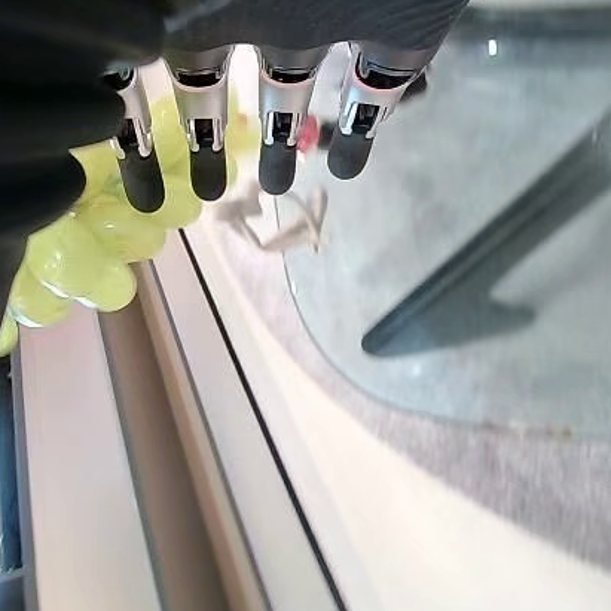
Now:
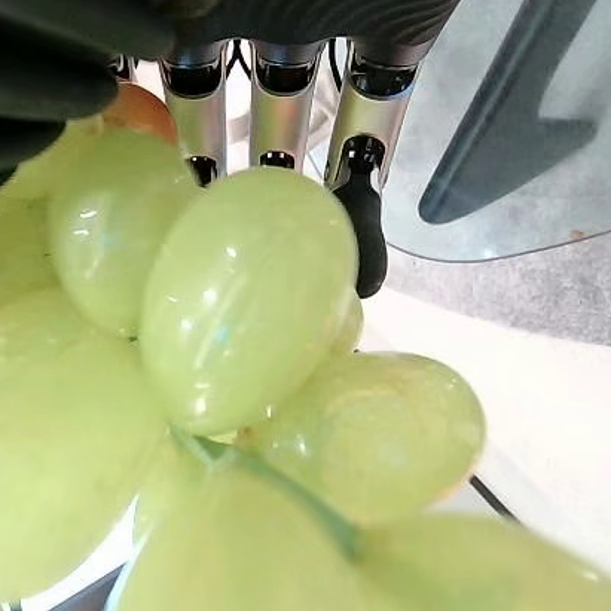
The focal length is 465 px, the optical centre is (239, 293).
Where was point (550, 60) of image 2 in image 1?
[512, 249]
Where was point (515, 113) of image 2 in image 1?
[470, 282]
